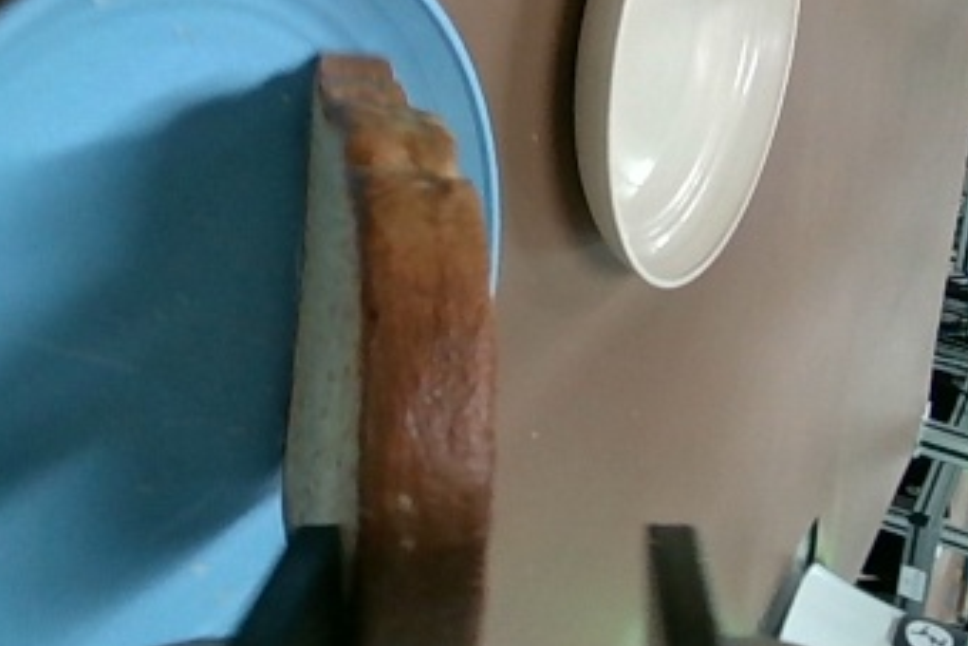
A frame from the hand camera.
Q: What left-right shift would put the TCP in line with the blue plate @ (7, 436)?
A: I'd say 9.2 centimetres left.
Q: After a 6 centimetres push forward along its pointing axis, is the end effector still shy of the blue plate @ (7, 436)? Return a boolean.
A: False
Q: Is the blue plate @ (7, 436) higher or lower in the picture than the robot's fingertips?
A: The blue plate @ (7, 436) is higher in the picture.
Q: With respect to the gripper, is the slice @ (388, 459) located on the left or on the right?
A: The answer is left.
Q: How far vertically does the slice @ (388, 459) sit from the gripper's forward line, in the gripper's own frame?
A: Approximately 2.5 centimetres up.
